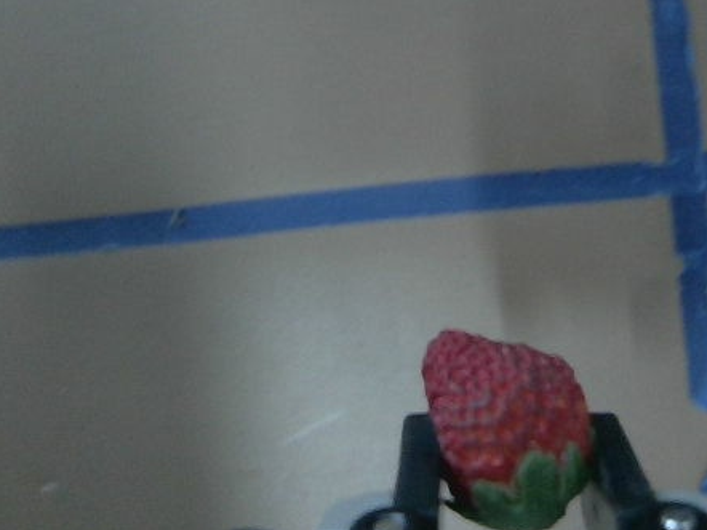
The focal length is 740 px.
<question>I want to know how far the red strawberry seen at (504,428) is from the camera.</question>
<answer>about 14 cm</answer>
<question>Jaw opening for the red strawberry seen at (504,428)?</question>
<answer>about 3 cm</answer>
